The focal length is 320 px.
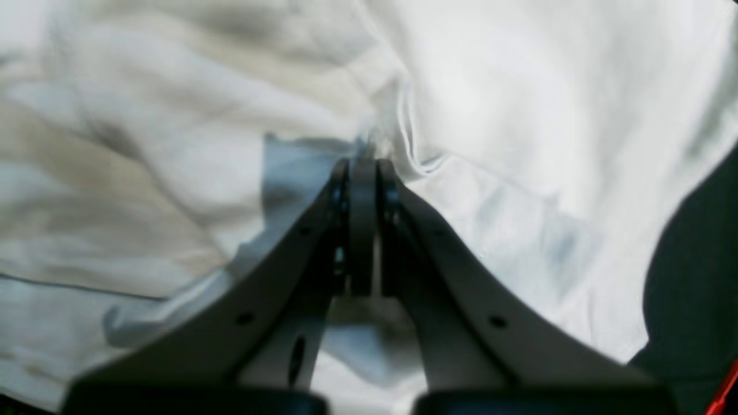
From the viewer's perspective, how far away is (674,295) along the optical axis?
0.586ft

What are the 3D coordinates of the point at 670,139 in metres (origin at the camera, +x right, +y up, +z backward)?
(0.137, 0.031, -0.143)

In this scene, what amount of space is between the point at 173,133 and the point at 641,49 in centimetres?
18.2

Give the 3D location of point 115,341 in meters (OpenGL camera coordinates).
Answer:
(-0.109, -0.057, -0.134)

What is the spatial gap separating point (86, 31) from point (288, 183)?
0.079 m

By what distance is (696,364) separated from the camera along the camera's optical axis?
0.205 metres

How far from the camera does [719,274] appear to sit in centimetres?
17.8

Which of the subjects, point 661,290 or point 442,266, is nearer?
point 442,266

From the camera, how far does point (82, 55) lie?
0.102m

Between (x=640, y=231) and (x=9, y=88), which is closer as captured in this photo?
(x=9, y=88)

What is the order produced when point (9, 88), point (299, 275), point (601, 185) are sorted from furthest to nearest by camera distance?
point (601, 185), point (9, 88), point (299, 275)

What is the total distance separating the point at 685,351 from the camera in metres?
0.198

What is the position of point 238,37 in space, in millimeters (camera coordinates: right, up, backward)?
(-43, 56, -104)

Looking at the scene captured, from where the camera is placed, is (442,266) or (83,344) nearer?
(442,266)

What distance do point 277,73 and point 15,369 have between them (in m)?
0.175

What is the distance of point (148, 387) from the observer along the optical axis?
1.50 inches

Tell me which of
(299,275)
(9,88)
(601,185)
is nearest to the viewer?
(299,275)

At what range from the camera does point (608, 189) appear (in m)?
0.145

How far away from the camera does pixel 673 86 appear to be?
13.4 cm

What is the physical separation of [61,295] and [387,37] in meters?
0.166

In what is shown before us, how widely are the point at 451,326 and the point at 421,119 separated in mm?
83

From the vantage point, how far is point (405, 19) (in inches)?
4.39

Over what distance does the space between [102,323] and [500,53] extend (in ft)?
0.644
